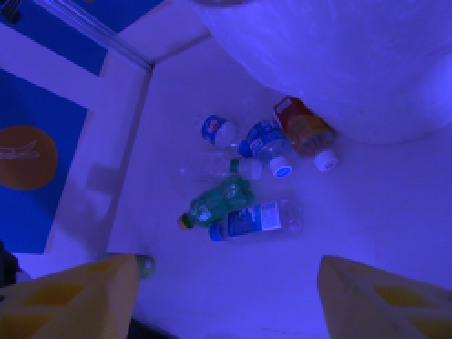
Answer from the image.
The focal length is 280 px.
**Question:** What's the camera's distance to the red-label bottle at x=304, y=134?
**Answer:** 404 mm.

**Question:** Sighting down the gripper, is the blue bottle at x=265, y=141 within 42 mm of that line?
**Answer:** No.

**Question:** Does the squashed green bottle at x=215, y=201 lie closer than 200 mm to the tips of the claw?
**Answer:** No.

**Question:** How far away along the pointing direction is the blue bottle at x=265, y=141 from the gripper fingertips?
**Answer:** 343 mm.

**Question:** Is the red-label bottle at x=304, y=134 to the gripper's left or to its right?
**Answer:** Right.

